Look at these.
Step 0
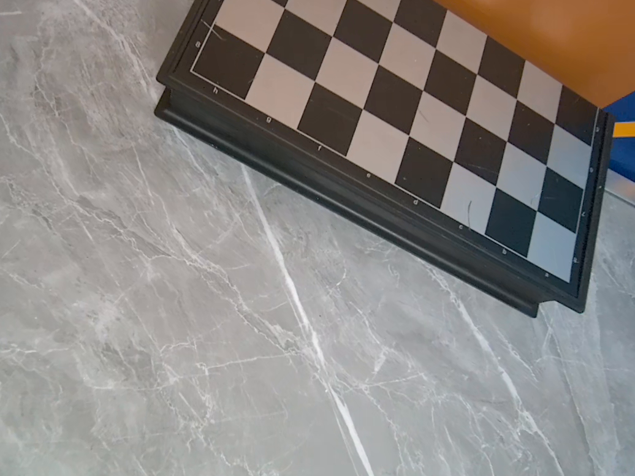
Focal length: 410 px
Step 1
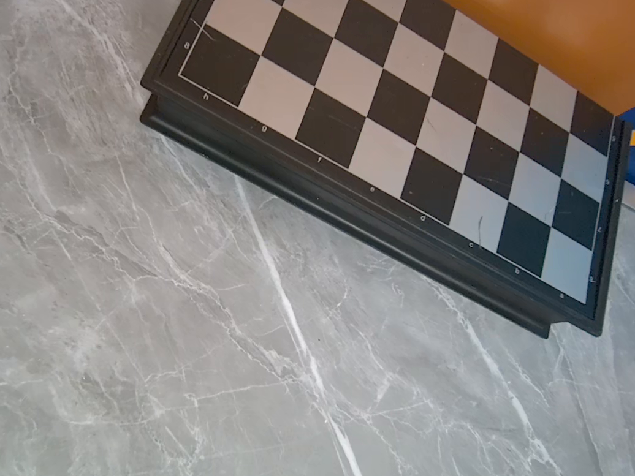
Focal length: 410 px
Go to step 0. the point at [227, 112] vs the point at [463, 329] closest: the point at [227, 112]
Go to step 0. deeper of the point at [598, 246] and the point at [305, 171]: the point at [598, 246]
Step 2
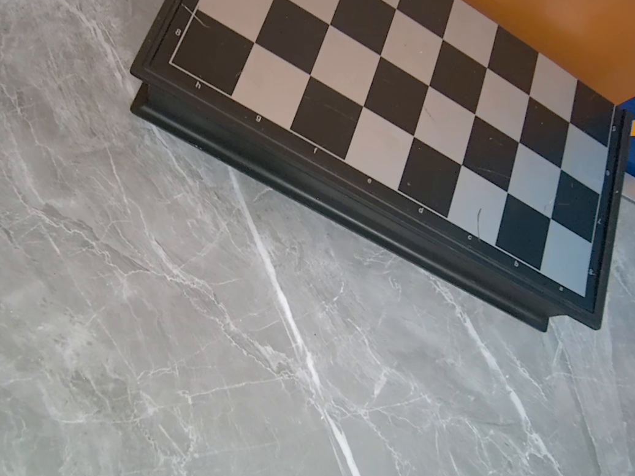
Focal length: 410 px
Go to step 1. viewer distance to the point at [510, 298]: 302 mm
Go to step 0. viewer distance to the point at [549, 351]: 351 mm
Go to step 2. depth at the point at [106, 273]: 210 mm
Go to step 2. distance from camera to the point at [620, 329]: 361 mm
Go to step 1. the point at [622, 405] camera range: 348 mm
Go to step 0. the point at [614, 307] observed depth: 389 mm
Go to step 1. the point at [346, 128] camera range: 258 mm
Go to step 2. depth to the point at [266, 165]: 254 mm
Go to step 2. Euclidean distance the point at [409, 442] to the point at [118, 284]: 200 mm
